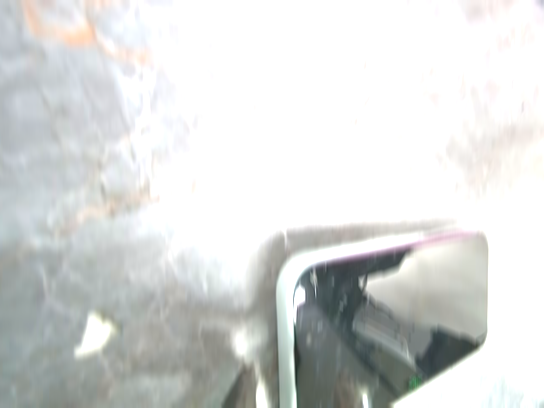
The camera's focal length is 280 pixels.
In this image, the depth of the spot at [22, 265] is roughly eight centimetres.
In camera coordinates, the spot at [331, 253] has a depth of eleven centimetres.
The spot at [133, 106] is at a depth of ten centimetres.
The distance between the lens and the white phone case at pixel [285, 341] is ten centimetres.
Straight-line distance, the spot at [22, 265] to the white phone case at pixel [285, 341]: eight centimetres.
